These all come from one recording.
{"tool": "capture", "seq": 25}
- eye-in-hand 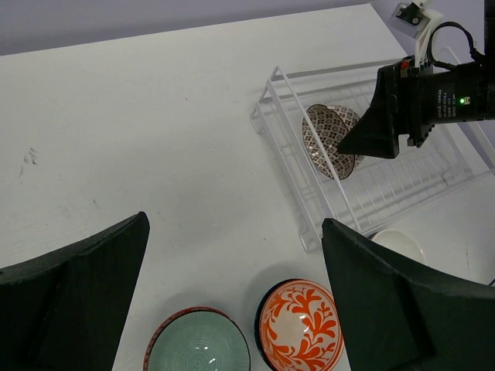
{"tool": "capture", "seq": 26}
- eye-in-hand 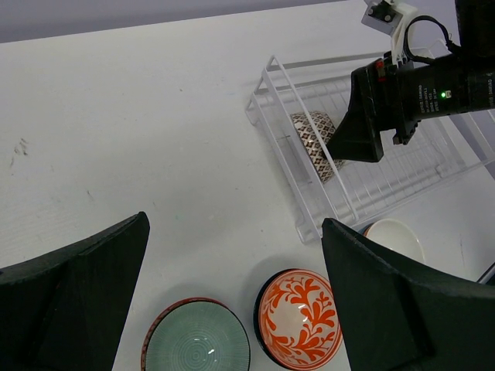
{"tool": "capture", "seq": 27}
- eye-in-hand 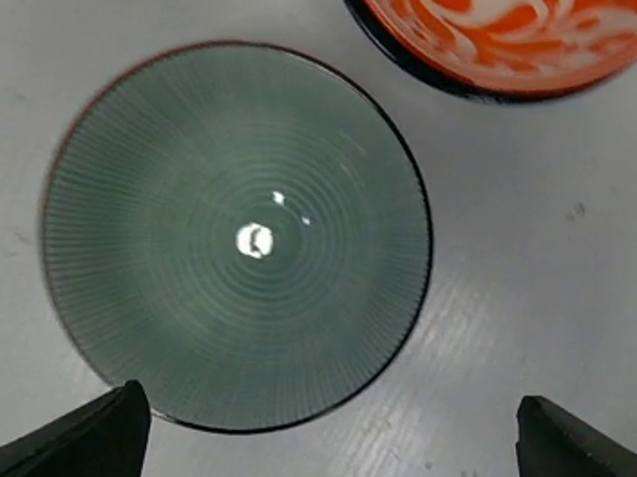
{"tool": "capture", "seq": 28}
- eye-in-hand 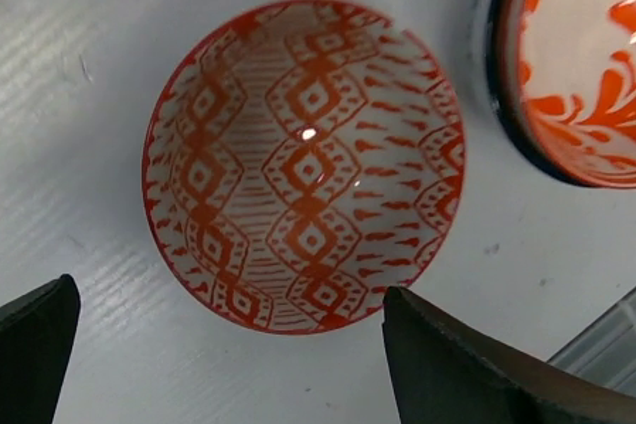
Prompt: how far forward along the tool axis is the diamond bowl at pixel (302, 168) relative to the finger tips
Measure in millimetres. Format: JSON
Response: {"result_mm": 91}

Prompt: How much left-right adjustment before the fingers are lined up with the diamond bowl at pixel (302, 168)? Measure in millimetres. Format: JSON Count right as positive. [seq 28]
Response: {"right_mm": 26}

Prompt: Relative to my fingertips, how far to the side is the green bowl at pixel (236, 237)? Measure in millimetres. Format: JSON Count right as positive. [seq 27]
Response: {"right_mm": -36}

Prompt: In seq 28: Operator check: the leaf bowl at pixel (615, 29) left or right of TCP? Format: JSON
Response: {"result": "right"}

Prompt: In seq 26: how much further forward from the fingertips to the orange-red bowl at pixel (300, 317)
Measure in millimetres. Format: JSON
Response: {"result_mm": 45}

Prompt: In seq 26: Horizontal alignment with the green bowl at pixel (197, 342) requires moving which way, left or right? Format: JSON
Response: {"result": "left"}

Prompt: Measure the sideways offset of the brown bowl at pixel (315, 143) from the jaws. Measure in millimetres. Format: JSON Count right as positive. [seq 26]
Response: {"right_mm": 95}

